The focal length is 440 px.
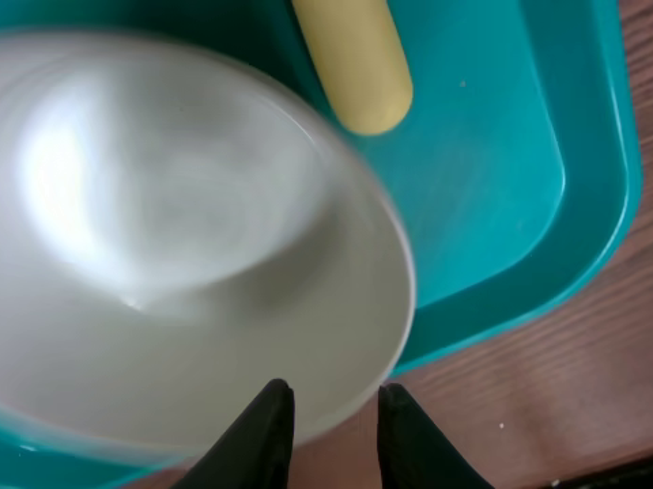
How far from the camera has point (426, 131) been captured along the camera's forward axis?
12.9 centimetres

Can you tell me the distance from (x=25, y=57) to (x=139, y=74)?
0.024 m

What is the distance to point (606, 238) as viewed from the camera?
14.1 centimetres

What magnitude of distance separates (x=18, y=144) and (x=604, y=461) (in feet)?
1.120

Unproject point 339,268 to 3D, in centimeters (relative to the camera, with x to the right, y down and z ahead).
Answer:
(0.4, 0.7, 13.9)

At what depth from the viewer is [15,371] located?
12.8cm

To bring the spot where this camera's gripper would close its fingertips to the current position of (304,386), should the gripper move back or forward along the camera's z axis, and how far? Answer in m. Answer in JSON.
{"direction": "forward", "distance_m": 0.044}

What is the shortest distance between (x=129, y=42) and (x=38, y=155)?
0.040 meters

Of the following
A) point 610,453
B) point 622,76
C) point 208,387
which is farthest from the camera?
point 610,453

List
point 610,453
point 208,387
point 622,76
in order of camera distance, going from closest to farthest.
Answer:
point 622,76, point 208,387, point 610,453

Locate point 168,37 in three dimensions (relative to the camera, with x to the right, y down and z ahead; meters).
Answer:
(-0.040, -0.052, 0.111)

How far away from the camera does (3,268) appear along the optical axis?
0.125 meters

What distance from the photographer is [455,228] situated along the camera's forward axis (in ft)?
0.499

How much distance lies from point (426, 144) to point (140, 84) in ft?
0.262

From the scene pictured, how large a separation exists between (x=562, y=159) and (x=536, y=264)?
42 millimetres

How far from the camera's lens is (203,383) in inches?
5.77

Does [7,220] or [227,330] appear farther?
[227,330]

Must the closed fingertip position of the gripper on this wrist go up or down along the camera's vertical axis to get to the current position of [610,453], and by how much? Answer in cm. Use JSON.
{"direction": "down", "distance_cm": 9.5}

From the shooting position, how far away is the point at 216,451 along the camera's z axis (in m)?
0.063

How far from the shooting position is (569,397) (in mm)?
225

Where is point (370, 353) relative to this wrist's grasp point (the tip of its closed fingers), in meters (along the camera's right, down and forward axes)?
(0.012, -0.002, 0.035)

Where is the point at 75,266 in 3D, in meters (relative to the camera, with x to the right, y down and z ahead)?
(-0.078, 0.007, 0.139)

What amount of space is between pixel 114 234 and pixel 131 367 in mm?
44

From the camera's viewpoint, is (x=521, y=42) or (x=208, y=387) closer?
(x=521, y=42)

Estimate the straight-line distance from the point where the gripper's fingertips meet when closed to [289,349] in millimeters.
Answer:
52

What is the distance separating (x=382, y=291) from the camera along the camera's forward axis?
0.421ft

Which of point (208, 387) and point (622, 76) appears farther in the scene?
point (208, 387)
